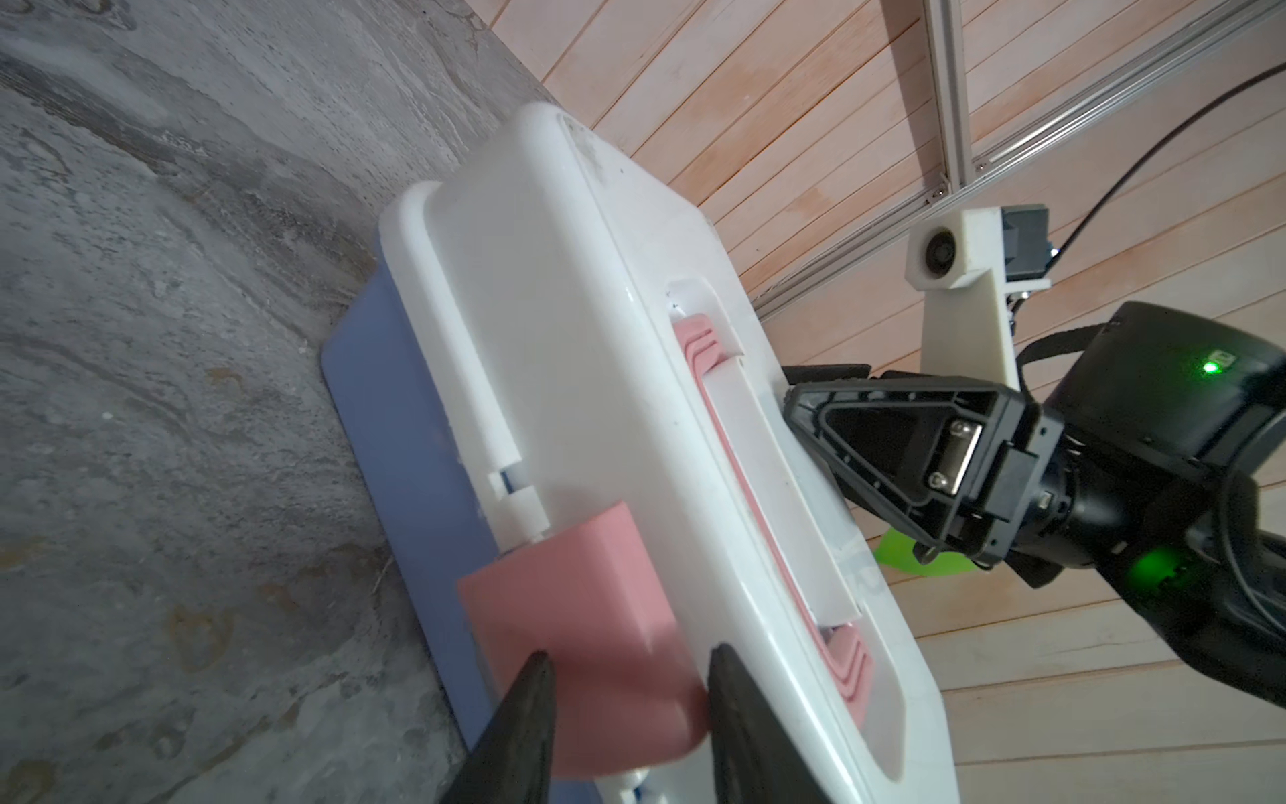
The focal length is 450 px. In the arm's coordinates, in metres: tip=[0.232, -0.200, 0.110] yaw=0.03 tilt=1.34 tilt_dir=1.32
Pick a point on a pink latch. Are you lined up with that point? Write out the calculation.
Pink latch: pixel (585, 627)
Going straight down, the gripper lands at: (627, 675)
Offset right in the picture ≈ -0.010 m
Offset up in the picture ≈ 0.006 m
Picture right, in the arm's axes = (cos(yaw), sin(yaw)) = (cos(0.03), sin(0.03)) = (1.000, 0.030)
Picture up, in the arm's axes = (-sin(yaw), cos(yaw)) = (-0.030, 1.000)
Move = offset right · picture right + offset up · picture up = -0.010 · (1.000, 0.030) + 0.006 · (-0.030, 1.000) = (-0.010, 0.006) m
Goal = tip + move = (0.232, -0.200) + (-0.010, 0.006) = (0.222, -0.194) m
Length of the move = √((-0.010)² + 0.006²) = 0.012 m
Lined up (within 0.02 m)? 0.012 < 0.02, so yes
